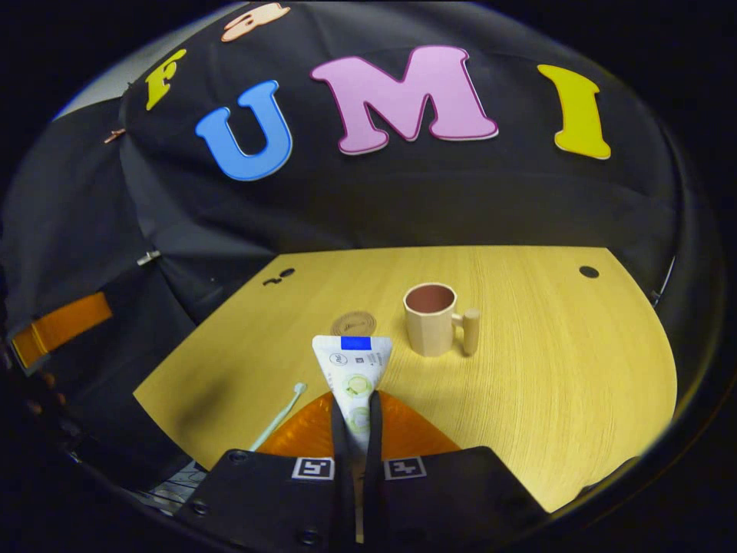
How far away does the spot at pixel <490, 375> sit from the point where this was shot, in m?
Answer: 0.297 metres
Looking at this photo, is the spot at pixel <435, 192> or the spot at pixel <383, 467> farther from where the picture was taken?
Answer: the spot at pixel <435, 192>
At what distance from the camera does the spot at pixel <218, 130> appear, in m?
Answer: 0.481 metres
